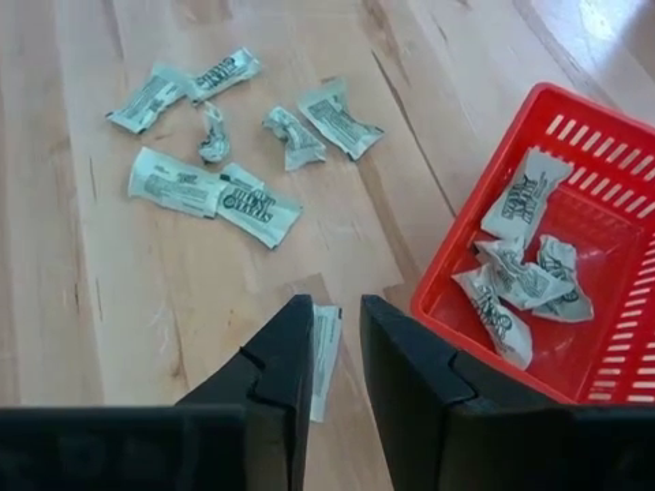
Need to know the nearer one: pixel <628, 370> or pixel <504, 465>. Pixel <504, 465>.
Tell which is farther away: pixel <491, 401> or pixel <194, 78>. Pixel <194, 78>.
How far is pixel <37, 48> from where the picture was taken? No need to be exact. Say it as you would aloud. Three hundred twenty-two millimetres.
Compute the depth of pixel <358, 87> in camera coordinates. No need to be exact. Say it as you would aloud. Three hundred ten millimetres.
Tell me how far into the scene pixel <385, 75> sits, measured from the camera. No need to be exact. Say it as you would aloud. Three hundred fifteen millimetres.
